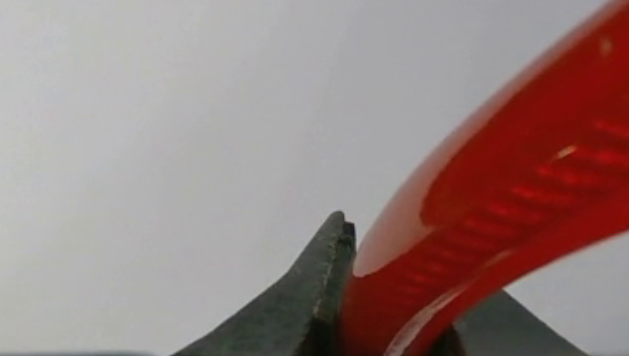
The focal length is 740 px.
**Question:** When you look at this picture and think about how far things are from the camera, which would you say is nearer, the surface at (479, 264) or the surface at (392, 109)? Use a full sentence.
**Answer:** Comparing the surface at (479, 264) with the surface at (392, 109), the nearer to the camera is the surface at (479, 264).

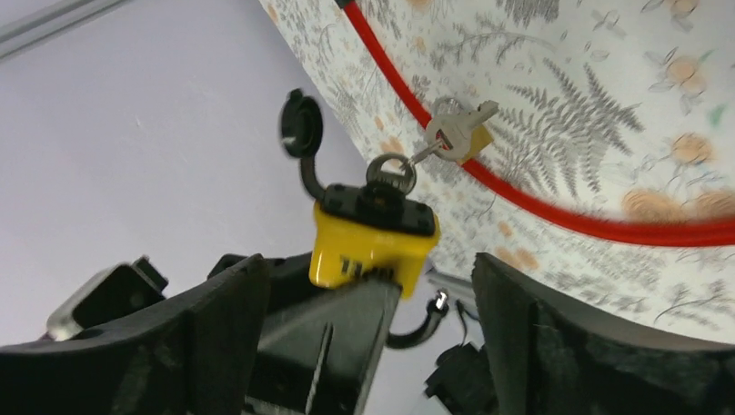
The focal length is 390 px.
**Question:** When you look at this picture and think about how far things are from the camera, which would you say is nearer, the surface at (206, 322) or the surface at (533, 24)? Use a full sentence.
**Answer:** Comparing the surface at (206, 322) with the surface at (533, 24), the nearer to the camera is the surface at (206, 322).

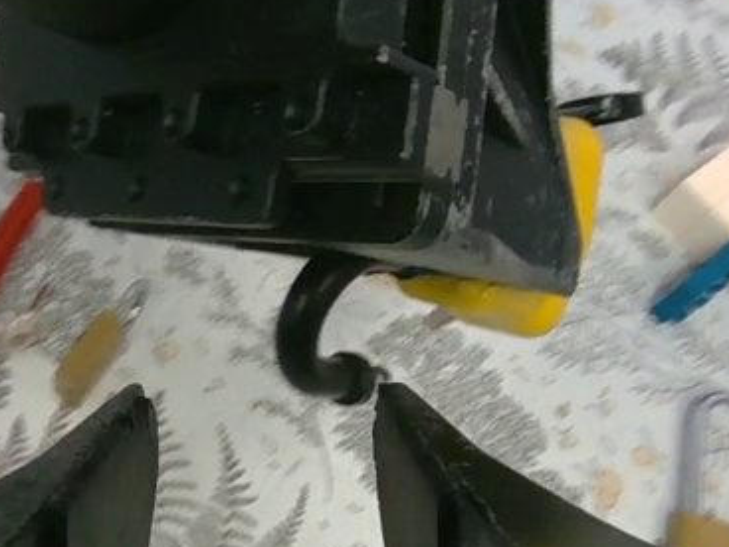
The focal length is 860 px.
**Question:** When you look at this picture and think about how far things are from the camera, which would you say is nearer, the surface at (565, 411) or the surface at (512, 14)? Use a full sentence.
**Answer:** Comparing the surface at (565, 411) with the surface at (512, 14), the nearer to the camera is the surface at (512, 14).

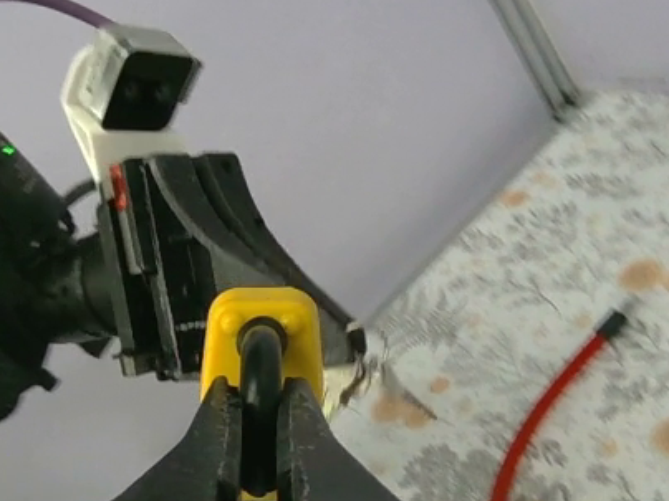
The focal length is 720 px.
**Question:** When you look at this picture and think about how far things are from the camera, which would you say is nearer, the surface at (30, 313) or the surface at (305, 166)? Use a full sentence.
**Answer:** Comparing the surface at (30, 313) with the surface at (305, 166), the nearer to the camera is the surface at (30, 313).

